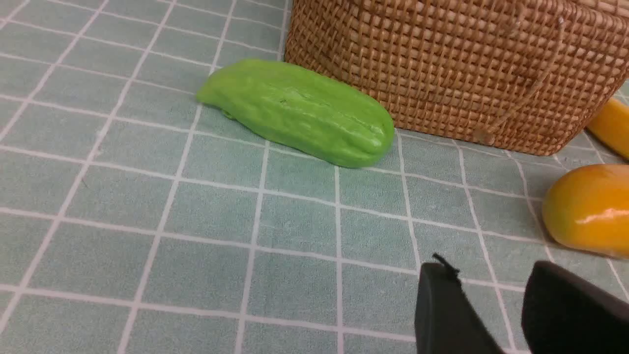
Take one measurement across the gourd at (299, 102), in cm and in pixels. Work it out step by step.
Actual size ≈ 5.3 cm
Endpoints: (284, 145), (312, 71)
Apparent size = √((312 − 284)² + (145 − 71)²) = 79 px
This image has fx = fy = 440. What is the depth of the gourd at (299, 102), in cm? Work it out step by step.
Depth = focal length × actual size ÷ apparent size = 440 × 5.3 ÷ 79 = 29.5 cm
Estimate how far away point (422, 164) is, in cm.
34.3
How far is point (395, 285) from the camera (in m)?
0.255
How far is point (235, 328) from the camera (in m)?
0.211
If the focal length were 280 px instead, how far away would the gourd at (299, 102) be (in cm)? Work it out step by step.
Depth = focal length × actual size ÷ apparent size = 280 × 5.3 ÷ 79 = 18.8 cm
